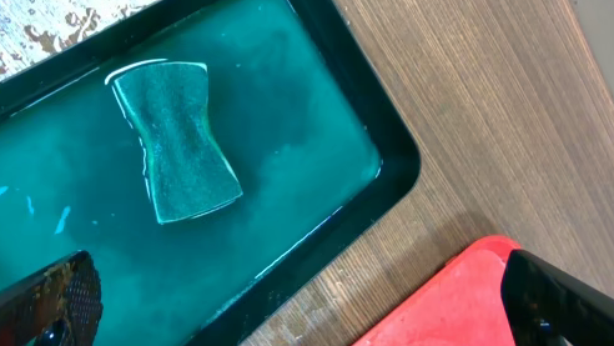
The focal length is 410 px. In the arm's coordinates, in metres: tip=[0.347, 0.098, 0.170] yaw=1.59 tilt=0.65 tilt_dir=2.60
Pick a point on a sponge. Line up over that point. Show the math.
Sponge: at (160, 89)
Where the gripper would land: (202, 207)
Gap right in the picture ≈ -0.025 m
Gap up in the picture ≈ 0.067 m
Picture right, in the arm's axes = (cos(yaw), sin(yaw)) = (cos(1.59), sin(1.59)) = (-0.019, 1.000)
Picture up, in the arm's axes = (-sin(yaw), cos(yaw)) = (-1.000, -0.019)
Move = gap right × picture right + gap up × picture up = -0.025 × (-0.019, 1.000) + 0.067 × (-1.000, -0.019) = (-0.067, -0.026) m
Target = tip + move = (0.347, 0.098) + (-0.067, -0.026) = (0.280, 0.072) m
Distance to move = √((-0.067)² + (-0.026)²) = 0.072 m
Lined up before the move (within 0.02 m)? 0.072 ≥ 0.02, so no
